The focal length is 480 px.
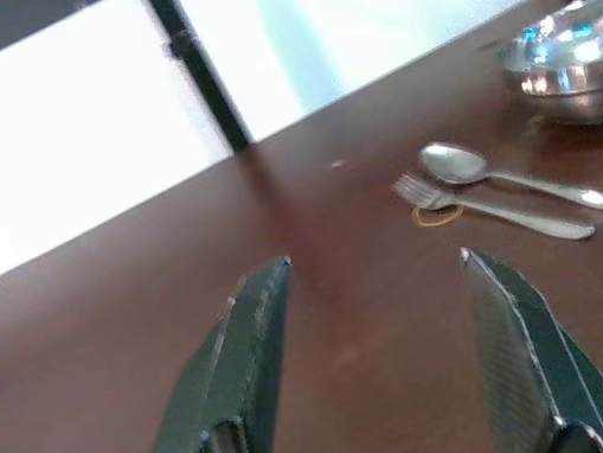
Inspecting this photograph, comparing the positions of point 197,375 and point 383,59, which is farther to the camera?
point 383,59

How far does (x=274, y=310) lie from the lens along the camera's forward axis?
92 mm

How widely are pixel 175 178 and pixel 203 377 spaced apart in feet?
2.449

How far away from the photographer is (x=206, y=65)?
0.719m

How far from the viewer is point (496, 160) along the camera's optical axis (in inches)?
15.74

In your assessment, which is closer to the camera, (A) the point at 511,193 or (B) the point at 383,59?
(A) the point at 511,193

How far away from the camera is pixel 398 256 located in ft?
1.205

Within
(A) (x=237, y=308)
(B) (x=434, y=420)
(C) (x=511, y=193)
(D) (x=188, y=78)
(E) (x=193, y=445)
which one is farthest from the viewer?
(D) (x=188, y=78)

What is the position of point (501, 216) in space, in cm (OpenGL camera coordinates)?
(14.5, 0.7, -34.2)

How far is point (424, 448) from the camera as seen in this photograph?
23.1 centimetres

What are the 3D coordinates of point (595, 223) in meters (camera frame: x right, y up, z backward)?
(0.185, 0.002, -0.292)

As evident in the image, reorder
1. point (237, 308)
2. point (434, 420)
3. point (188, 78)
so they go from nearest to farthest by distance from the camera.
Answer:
1. point (237, 308)
2. point (434, 420)
3. point (188, 78)

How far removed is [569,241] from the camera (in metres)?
0.293

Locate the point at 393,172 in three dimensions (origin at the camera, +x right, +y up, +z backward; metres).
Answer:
(0.091, 0.054, -0.471)

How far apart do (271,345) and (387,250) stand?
0.987 feet

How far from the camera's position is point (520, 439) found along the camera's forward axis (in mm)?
74

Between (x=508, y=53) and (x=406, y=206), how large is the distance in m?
0.164

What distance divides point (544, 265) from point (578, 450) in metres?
0.252

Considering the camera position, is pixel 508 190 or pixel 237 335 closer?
pixel 237 335

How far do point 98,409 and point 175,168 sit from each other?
473mm

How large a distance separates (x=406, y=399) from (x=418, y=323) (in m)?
0.057

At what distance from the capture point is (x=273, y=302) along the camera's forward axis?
0.092 m

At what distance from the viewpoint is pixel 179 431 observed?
69mm
